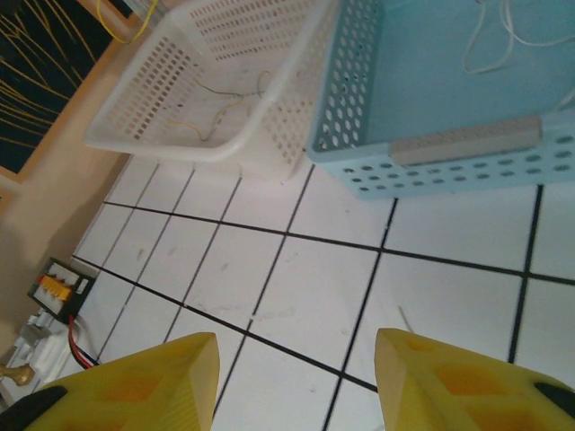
Is the blue basket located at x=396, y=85 on the gripper's line, within 2 inches? (Y/N)
N.
Tell me whether the jaws would still fall short of the blue basket once pushed 23 inches along their axis. (Y/N)
N.
